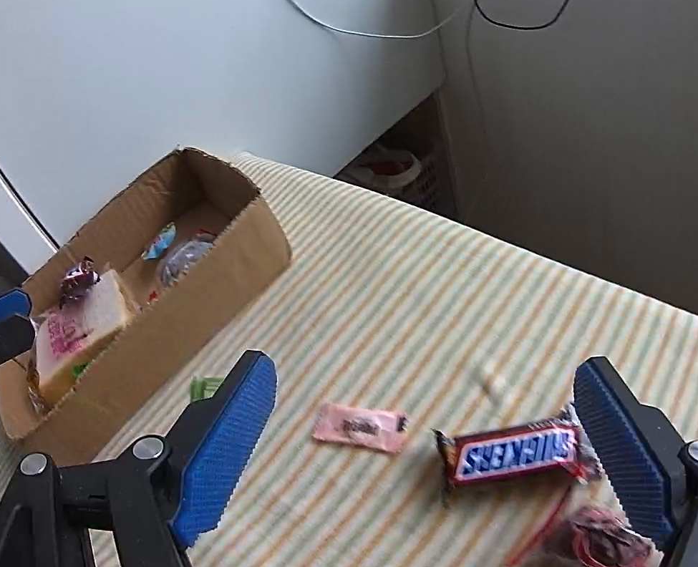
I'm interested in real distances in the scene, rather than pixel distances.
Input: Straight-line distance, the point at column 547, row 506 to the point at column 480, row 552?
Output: Looks like 3.8 cm.
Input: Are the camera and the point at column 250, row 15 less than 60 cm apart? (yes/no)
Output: Yes
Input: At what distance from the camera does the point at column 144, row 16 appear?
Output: I'd say 34.0 cm.
